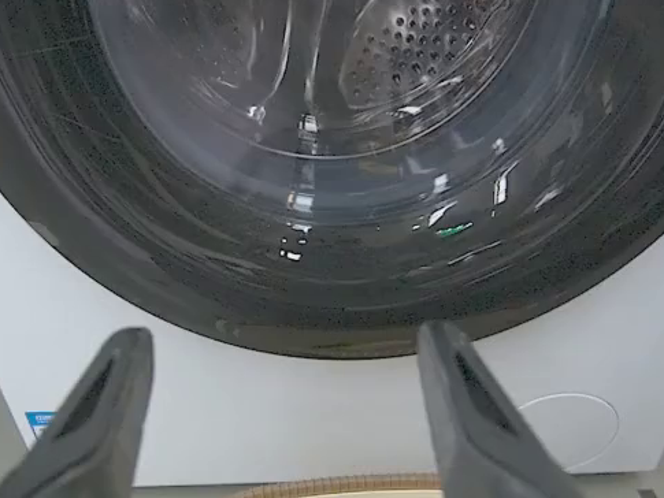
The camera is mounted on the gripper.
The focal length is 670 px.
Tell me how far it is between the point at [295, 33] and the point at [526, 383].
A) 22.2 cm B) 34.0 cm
B)
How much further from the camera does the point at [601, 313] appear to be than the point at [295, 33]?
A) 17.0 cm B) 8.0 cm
B)
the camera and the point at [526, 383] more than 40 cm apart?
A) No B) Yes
B)
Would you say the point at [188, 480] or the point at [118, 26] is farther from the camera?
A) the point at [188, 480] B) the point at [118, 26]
A)
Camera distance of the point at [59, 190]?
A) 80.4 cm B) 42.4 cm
B)
